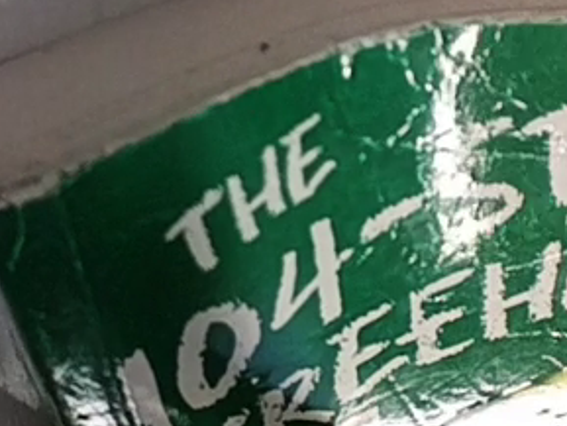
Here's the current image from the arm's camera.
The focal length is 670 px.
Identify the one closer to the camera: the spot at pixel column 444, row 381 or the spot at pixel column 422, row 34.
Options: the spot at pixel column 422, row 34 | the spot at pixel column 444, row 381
the spot at pixel column 422, row 34
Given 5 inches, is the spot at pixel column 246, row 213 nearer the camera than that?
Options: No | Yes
Yes
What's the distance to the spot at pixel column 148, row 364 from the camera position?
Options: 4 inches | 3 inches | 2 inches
3 inches
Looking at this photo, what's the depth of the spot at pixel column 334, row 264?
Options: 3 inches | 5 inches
3 inches
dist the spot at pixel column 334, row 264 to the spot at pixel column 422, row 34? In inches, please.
1 inch
